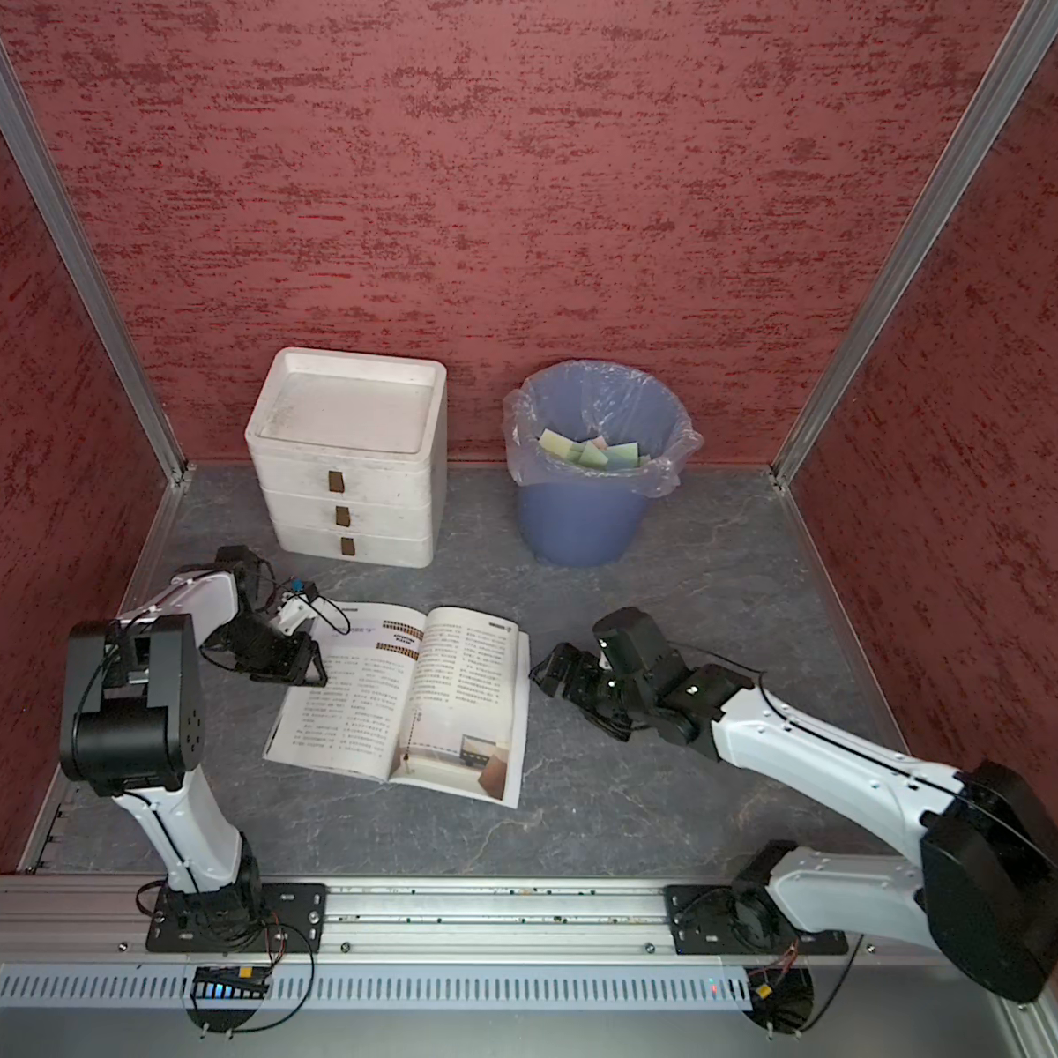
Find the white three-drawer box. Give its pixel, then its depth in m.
(349, 452), 0.907 m
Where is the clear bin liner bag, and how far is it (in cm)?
(569, 400), 100.6 cm
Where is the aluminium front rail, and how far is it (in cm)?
(384, 925), 76.7 cm
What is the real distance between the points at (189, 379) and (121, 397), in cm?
11.5
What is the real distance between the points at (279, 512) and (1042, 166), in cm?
105.9
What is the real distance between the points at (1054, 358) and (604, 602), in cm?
62.3
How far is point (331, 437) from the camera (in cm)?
93.8
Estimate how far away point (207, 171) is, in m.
0.851
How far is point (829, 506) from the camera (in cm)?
114.3
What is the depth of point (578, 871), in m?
0.791
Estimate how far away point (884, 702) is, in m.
0.988
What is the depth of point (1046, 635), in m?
0.724
